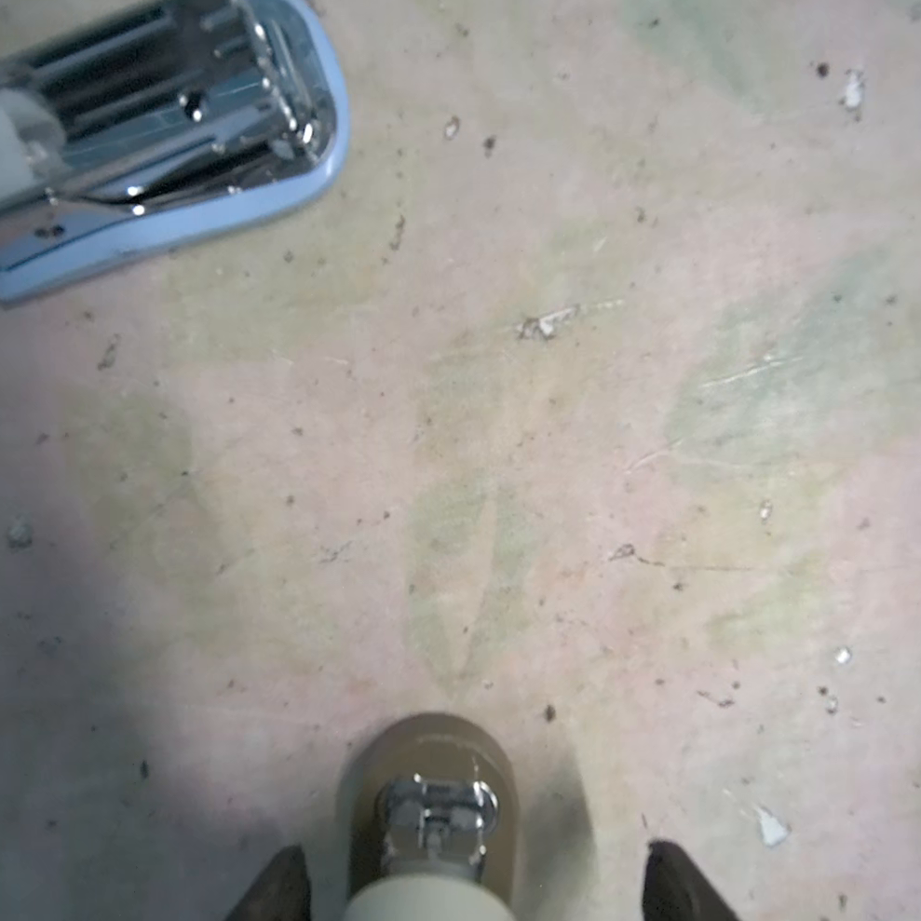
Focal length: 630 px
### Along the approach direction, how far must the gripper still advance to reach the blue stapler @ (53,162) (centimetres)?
The forward distance from the fingertips along the gripper's axis to the blue stapler @ (53,162) is 3.2cm.

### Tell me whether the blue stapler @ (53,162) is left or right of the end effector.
Relative to the end effector, the blue stapler @ (53,162) falls on the left.

